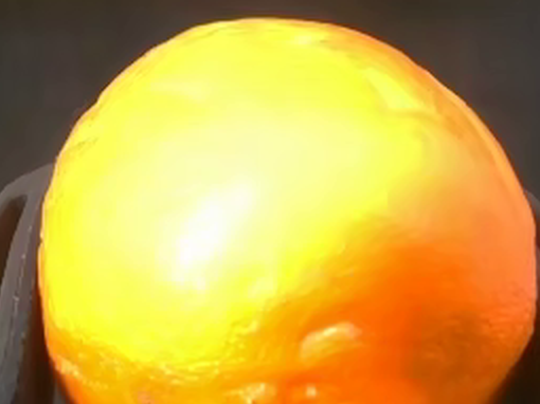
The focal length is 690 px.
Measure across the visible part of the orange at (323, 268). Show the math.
Physical size: about 6.7 cm
Edges: (41, 268), (534, 268)
Size in pixels = 534 - 41 = 493 px
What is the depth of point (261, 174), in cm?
8.0
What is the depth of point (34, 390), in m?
0.10
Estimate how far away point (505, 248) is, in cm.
8.8
